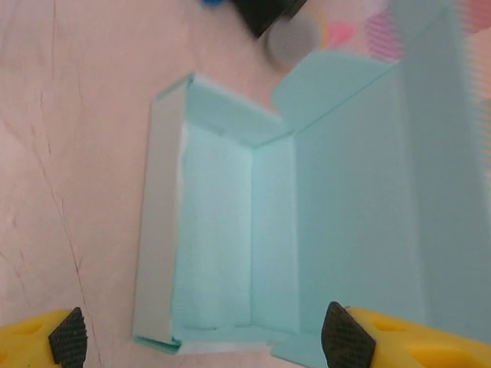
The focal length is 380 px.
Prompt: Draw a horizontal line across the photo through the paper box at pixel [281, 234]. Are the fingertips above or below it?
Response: Below.

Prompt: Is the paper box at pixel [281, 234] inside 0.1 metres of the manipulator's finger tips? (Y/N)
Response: N.

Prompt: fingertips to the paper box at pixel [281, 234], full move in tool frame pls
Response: Right 0.054 metres; down 0.073 metres; forward 0.153 metres.

